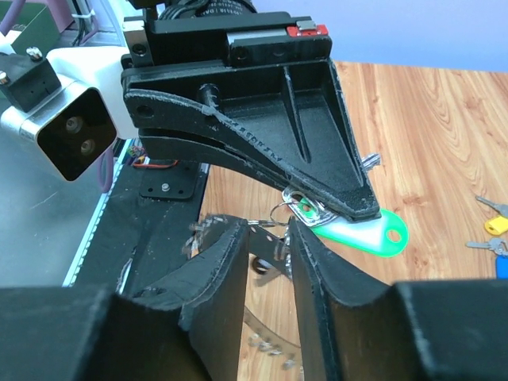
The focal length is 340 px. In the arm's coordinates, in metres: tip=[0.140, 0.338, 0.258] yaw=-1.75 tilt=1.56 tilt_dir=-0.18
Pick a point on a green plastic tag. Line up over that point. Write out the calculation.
Green plastic tag: at (377, 236)
Where the gripper would land: (250, 360)
Gap right in the image ≈ 0.050 m
Gap up in the image ≈ -0.005 m, after correcting for the viewing angle (in raw pixels, the point is above the landing spot)
Image right, in the arm's axes = (cos(yaw), sin(yaw)) = (cos(-1.75), sin(-1.75)) = (-0.178, -0.984)
Image up, in the arm's axes = (-sin(yaw), cos(yaw)) = (0.984, -0.178)
Move = gap right × image right + gap up × image up = 0.050 × (-0.178, -0.984) + (-0.005) × (0.984, -0.178) = (-0.014, -0.048) m
Target = tip + move = (0.140, 0.338) + (-0.014, -0.048) = (0.126, 0.290) m
Length of the move = √((-0.014)² + (-0.048)²) = 0.050 m
Already lined up (within 0.02 m)? 0.050 ≥ 0.02, so no
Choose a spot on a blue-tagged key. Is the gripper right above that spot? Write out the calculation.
Blue-tagged key: at (506, 266)
Where the gripper would land: (250, 360)
Gap right in the image ≈ 0.299 m
Gap up in the image ≈ 0.102 m
Image right, in the arm's axes = (cos(yaw), sin(yaw)) = (cos(-1.75), sin(-1.75)) = (-0.178, -0.984)
Image up, in the arm's axes = (-sin(yaw), cos(yaw)) = (0.984, -0.178)
Move = gap right × image right + gap up × image up = 0.299 × (-0.178, -0.984) + 0.102 × (0.984, -0.178) = (0.047, -0.312) m
Target = tip + move = (0.140, 0.338) + (0.047, -0.312) = (0.187, 0.026) m
Length of the move = √(0.047² + (-0.312)²) = 0.316 m
Lined up (within 0.02 m)? 0.316 ≥ 0.02, so no
